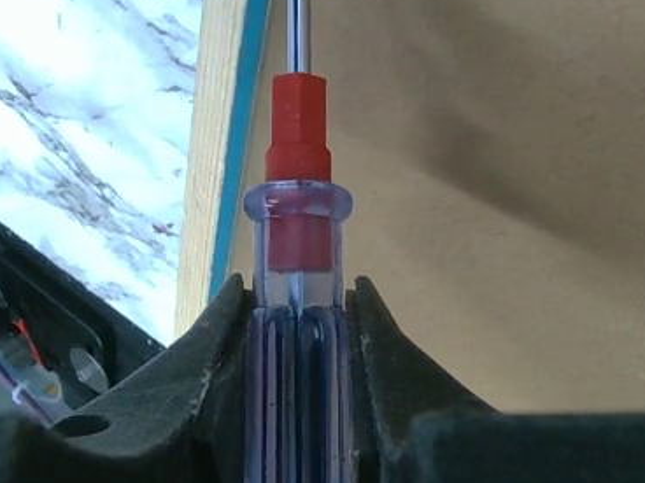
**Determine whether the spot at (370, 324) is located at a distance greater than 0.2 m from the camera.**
no

